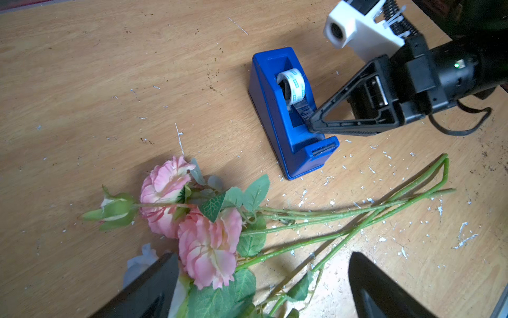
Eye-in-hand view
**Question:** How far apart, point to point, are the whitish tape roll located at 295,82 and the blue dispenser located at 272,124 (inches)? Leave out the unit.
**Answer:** 2.1

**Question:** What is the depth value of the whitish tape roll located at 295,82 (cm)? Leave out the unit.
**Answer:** 20.7

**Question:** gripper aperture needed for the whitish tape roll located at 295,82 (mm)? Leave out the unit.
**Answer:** 26

